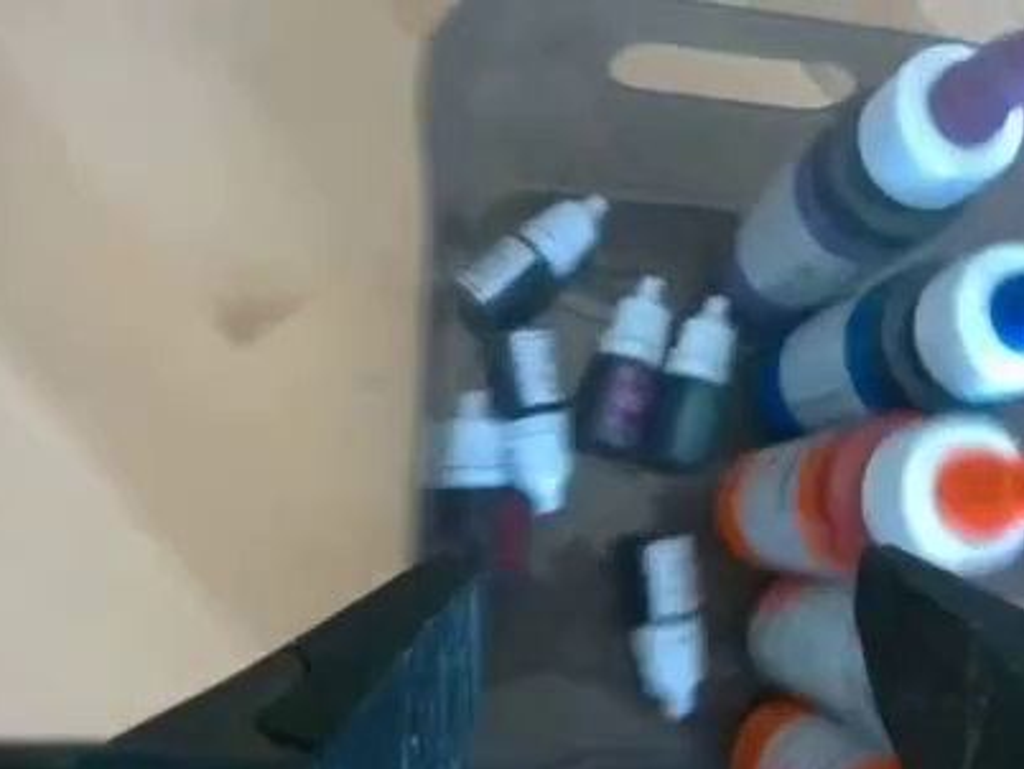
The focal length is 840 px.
* **the dark bottle at pixel (622, 373) width (real):** 18 millimetres
* **the dark bottle at pixel (622, 373) tip-to-tip length:** 51 millimetres
